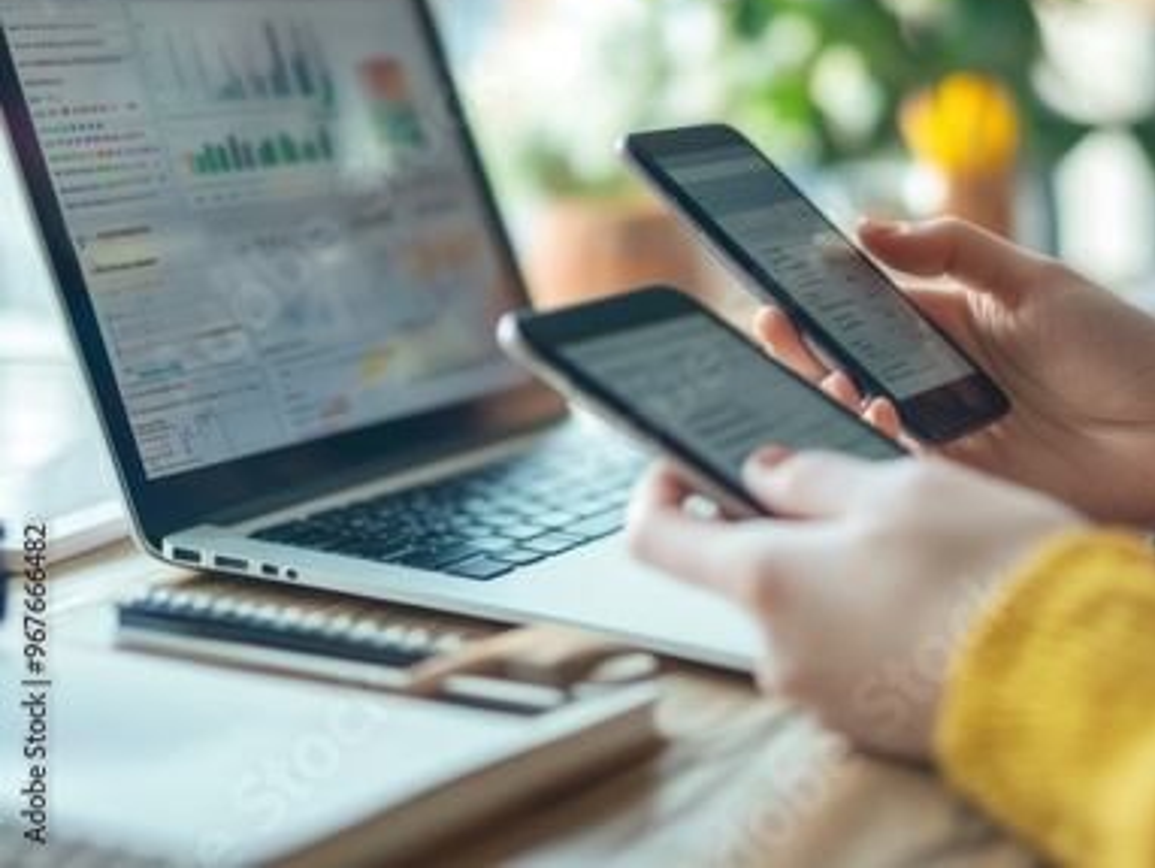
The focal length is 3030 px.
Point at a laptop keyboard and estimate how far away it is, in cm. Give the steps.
Location: (479, 515)
Opposite edges: (252, 536), (639, 473)
Size in the image = √((639 - 252)² + (536 - 473)²) = 392 px
Physical size ≈ 12.6 cm
Distance from the camera = focal length × physical size / size in the image = 3030 × 12.6 / 392 = 97.4 cm
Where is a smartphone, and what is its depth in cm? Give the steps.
Location: (684, 388)
Opposite edges: (506, 316), (902, 455)
Size in the image = √((902 - 506)² + (455 - 316)²) = 420 px
Physical size ≈ 11.5 cm
Distance from the camera = focal length × physical size / size in the image = 3030 × 11.5 / 420 = 83.0 cm
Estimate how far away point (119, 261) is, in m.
0.966
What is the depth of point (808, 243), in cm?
95.4
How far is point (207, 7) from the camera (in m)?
1.037
